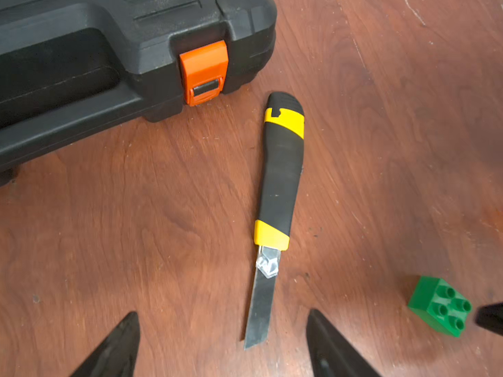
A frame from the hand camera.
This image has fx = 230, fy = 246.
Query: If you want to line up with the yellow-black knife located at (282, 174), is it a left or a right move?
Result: right
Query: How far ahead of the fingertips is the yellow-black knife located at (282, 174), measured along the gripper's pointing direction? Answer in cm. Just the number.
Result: 12.5
